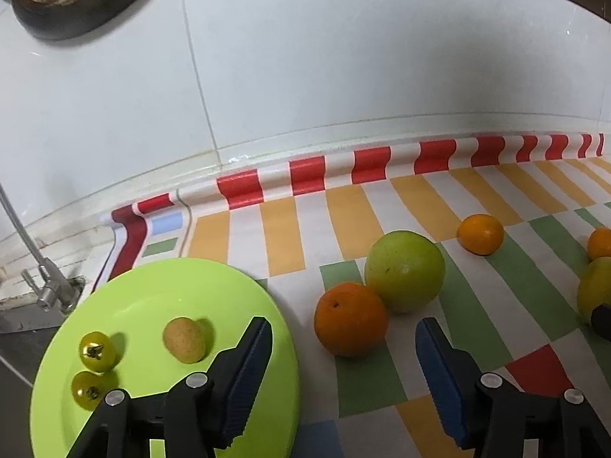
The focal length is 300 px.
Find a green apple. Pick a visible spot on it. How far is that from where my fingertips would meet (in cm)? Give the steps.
Where the fingertips would meet: pixel (342, 324), depth ~ 13.1 cm
Green apple: pixel (404, 265), depth ~ 16.5 cm
Ahead = object depth - fingertip depth = 16.5 - 13.1 = 3.4 cm
Right of the fingertips ~ 3.5 cm
Down from the fingertips ~ -2.4 cm
Straight-line distance = sqrt(ahead**2 + right**2 + down**2) = sqrt(3.4**2 + 3.5**2 + (-2.4)**2) = 5.4 cm
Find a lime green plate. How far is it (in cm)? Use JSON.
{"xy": [132, 307], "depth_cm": 19.2}
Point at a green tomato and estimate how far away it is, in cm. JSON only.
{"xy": [97, 351], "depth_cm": 14.1}
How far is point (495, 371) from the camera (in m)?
0.147
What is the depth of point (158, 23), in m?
0.175
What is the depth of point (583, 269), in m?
0.192
